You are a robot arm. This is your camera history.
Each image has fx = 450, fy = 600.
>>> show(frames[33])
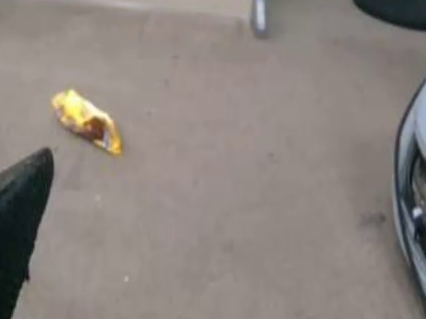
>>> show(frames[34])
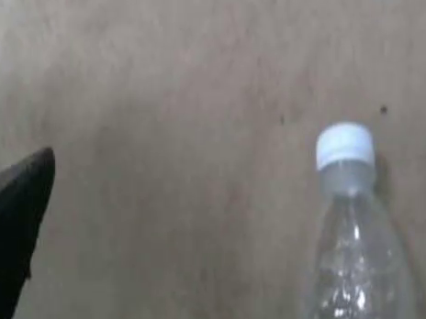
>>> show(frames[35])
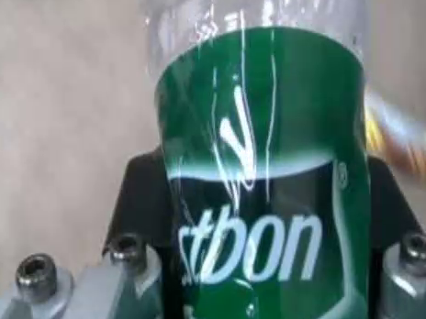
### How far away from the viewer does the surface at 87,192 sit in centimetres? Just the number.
55.8

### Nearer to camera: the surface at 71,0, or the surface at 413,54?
surface at 413,54

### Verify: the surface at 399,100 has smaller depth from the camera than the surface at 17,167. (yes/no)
Yes.

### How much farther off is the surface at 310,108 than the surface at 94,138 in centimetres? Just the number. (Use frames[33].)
20.4

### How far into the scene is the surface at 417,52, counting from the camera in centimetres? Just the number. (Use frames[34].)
27.3

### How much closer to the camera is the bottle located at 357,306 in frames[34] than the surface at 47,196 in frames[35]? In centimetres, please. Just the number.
35.7

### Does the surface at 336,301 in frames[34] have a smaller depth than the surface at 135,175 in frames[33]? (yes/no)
Yes.

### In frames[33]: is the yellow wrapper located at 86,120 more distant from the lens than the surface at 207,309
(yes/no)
Yes.

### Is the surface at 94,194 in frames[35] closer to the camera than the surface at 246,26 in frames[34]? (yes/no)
No.

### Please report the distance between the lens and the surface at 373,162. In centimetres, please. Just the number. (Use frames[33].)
102.0

